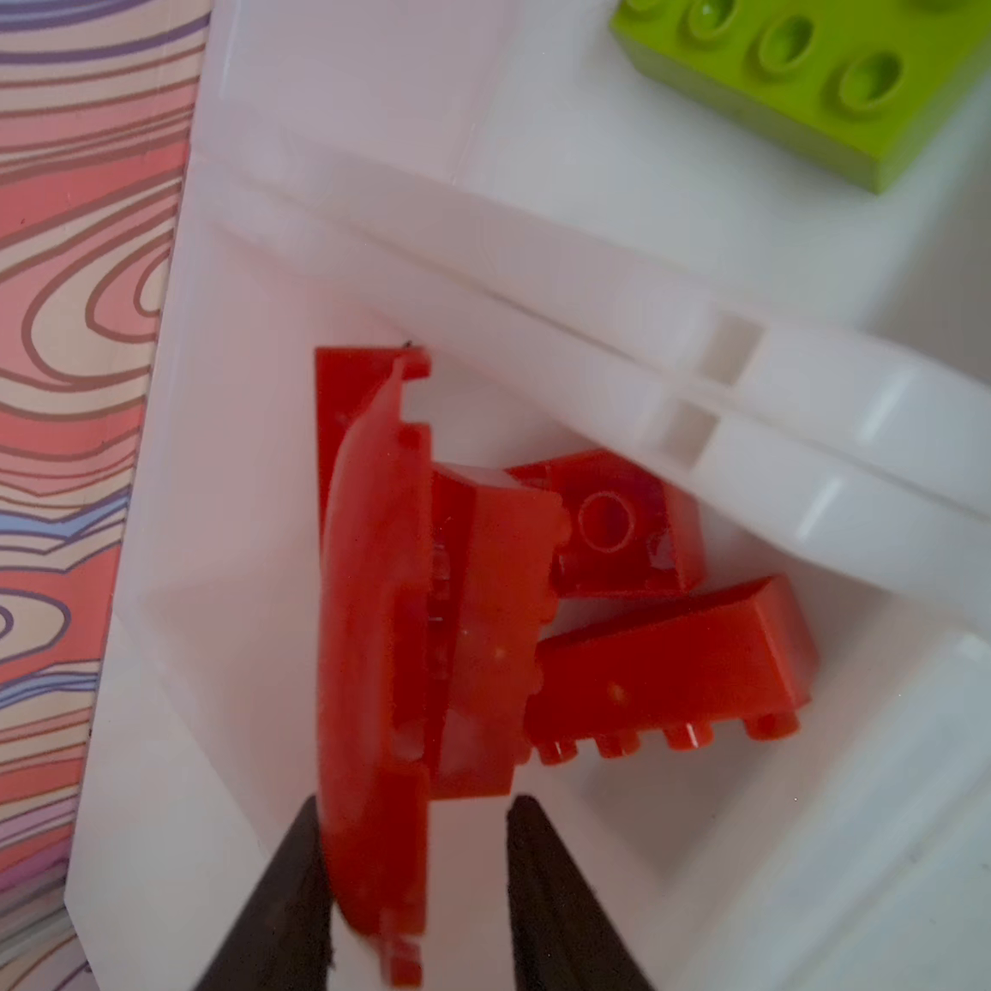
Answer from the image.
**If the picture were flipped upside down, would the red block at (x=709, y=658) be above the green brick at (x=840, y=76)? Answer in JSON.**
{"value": "yes"}

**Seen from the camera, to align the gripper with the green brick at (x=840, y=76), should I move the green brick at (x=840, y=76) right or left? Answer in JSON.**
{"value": "left"}

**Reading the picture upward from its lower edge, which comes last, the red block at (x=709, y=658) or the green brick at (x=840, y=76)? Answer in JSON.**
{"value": "the green brick"}

